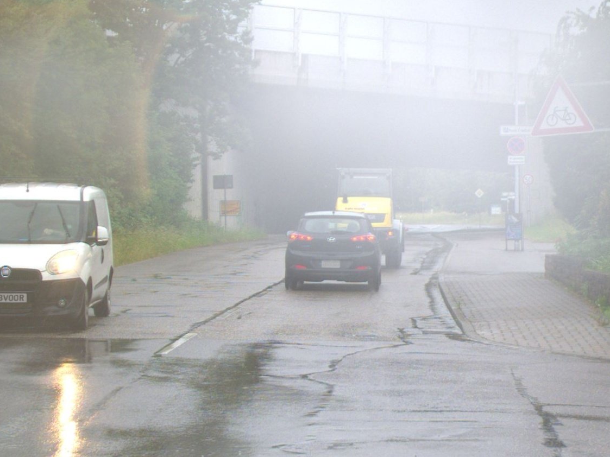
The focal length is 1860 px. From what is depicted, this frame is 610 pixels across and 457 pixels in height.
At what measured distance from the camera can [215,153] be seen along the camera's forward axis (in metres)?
74.6

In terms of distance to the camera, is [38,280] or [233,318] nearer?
[38,280]

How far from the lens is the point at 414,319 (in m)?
25.4

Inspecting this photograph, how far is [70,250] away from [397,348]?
4.61 m

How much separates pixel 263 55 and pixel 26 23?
106 feet

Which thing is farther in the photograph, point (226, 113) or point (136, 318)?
point (226, 113)

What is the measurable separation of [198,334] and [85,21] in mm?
33630

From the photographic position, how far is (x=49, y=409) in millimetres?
21720

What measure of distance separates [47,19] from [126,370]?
33.6m

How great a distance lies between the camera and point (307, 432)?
12.3 metres

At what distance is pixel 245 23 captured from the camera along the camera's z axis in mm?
77848

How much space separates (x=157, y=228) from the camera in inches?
2178

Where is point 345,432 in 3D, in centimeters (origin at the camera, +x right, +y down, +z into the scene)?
(27, 135, 1241)

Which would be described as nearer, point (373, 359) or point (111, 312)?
point (373, 359)

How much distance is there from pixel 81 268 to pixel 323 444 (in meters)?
10.6

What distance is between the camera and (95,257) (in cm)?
2223

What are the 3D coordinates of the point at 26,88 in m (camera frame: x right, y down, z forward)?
(-7.00, -3.48, 46.87)

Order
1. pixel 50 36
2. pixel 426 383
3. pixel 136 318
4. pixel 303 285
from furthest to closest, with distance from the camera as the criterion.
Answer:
pixel 50 36, pixel 303 285, pixel 136 318, pixel 426 383

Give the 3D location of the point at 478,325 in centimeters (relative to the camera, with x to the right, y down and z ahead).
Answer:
(217, 121, 2335)

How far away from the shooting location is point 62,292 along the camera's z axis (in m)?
21.7

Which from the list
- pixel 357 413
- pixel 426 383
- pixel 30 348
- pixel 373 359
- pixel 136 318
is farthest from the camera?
pixel 136 318

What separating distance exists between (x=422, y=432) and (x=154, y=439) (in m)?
1.80

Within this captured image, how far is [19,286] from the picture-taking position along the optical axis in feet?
70.7
